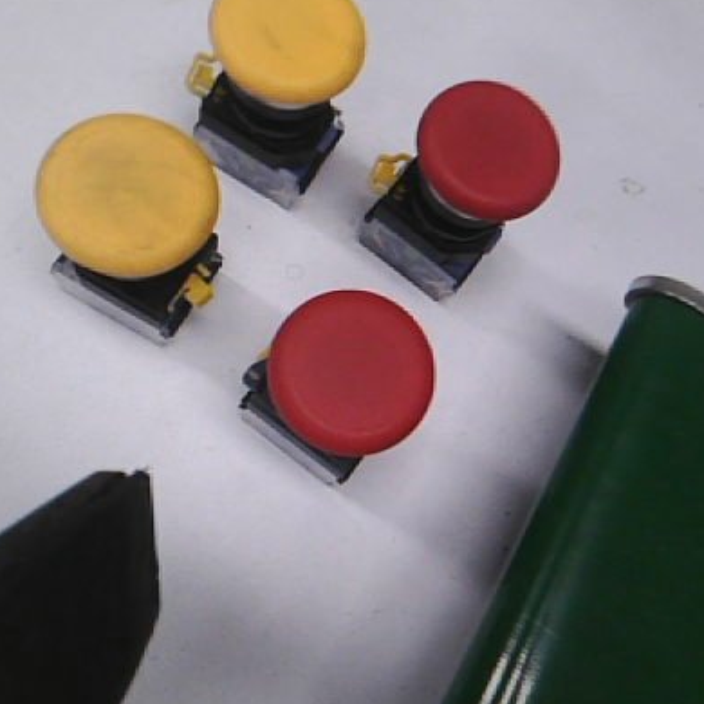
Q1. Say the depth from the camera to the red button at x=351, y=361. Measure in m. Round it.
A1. Maybe 0.20 m.

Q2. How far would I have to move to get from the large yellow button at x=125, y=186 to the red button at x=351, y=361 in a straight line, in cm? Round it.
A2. That's roughly 6 cm.

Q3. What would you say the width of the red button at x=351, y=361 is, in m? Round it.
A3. Probably around 0.04 m.

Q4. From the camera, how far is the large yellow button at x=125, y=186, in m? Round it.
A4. Close to 0.19 m.

